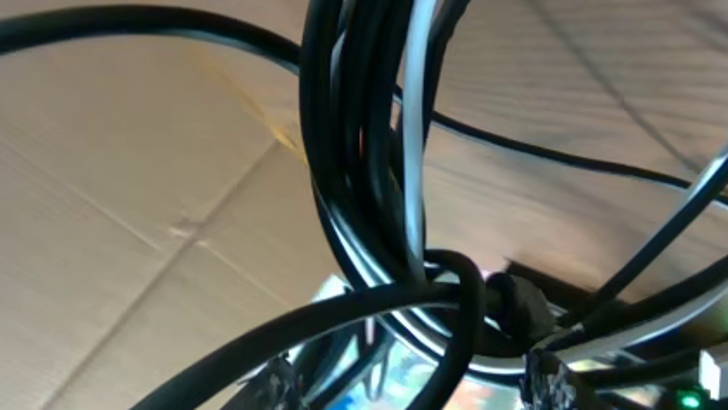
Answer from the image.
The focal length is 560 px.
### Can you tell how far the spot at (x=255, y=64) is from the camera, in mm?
557

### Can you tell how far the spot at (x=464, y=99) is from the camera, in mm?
295

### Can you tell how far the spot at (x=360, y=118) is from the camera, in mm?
107

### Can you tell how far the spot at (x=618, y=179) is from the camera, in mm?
253

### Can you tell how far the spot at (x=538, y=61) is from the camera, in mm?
218

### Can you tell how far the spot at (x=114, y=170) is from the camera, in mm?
691

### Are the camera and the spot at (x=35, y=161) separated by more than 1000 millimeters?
No

